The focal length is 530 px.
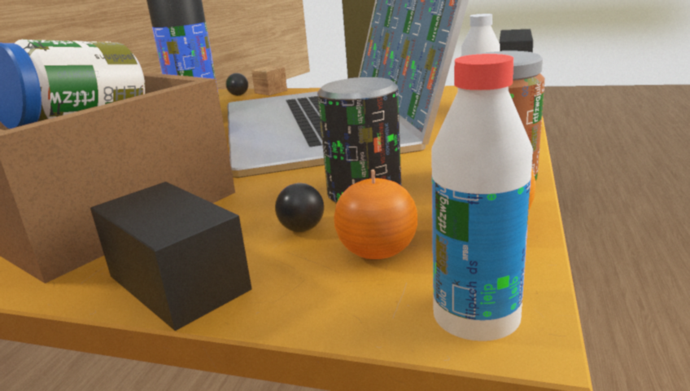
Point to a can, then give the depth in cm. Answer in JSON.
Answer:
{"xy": [359, 132], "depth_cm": 46.2}

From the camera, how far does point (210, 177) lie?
0.53m

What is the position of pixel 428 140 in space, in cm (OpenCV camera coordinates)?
(9.9, -6.5, 62.7)

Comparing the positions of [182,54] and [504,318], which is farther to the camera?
[182,54]

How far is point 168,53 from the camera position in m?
0.75

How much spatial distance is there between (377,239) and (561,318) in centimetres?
13.0

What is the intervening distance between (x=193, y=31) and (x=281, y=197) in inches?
16.32

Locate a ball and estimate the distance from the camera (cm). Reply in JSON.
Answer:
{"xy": [237, 84], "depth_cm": 96.8}

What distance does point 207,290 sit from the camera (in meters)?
0.36

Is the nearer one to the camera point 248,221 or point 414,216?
point 414,216

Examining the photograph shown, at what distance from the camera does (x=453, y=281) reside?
30.7cm

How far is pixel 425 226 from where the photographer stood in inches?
17.92

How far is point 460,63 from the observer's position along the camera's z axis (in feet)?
0.88

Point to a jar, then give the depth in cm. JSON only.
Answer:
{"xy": [63, 78], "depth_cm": 45.7}

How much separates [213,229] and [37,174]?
0.514 ft

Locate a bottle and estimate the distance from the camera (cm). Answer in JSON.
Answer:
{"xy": [480, 204], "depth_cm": 28.0}

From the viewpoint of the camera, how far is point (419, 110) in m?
0.65

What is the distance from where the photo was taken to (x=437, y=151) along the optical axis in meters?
0.29

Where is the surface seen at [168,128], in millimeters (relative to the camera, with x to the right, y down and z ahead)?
(-160, -61, 478)

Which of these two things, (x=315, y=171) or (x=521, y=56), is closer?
(x=521, y=56)

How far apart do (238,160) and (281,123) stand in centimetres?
14.9
